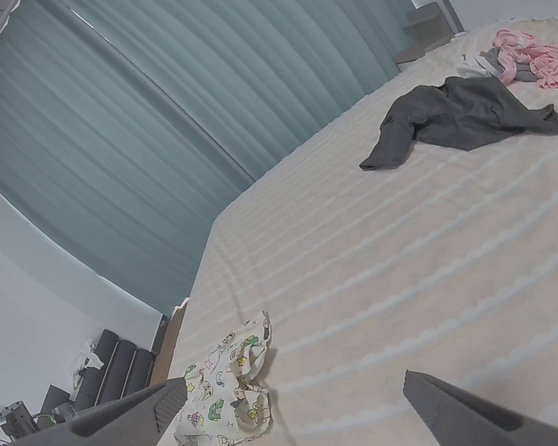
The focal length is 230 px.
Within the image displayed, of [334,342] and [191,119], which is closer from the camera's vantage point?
[334,342]

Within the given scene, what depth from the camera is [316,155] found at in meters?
1.03

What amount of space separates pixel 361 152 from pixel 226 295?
0.65 metres

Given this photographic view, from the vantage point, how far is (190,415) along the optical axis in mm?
363

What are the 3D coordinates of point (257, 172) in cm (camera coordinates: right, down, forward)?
(-15.0, -36.3, 166.8)

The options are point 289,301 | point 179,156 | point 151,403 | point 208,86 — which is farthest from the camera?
point 179,156

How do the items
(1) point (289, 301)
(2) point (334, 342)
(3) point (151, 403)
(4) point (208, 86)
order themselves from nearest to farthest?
(3) point (151, 403) → (2) point (334, 342) → (1) point (289, 301) → (4) point (208, 86)

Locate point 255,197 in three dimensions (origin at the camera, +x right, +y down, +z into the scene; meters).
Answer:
(-0.122, -0.132, 1.227)

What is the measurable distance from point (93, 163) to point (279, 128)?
1.39m

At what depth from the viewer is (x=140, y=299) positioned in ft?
6.98

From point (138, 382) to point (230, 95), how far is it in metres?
2.32

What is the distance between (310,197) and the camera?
776 mm

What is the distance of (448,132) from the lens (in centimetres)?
45.3

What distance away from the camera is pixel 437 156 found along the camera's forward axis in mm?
479

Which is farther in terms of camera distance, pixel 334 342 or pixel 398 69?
pixel 398 69

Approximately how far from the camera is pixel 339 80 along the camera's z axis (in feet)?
4.66

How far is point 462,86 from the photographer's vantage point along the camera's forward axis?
0.42 metres

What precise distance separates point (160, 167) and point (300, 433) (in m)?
1.74

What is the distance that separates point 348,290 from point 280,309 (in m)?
0.17

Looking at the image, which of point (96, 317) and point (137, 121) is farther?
point (96, 317)

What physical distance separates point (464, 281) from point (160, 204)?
6.162 feet

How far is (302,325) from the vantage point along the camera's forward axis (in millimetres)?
415

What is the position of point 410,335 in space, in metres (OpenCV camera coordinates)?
(0.181, 0.149, 0.265)
